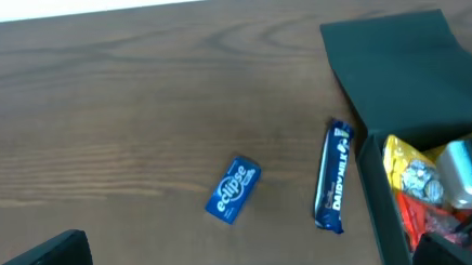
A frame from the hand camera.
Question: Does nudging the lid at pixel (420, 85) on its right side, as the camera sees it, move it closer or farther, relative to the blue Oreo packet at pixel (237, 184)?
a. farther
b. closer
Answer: b. closer

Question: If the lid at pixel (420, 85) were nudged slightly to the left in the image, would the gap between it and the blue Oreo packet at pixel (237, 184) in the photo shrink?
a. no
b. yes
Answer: b. yes

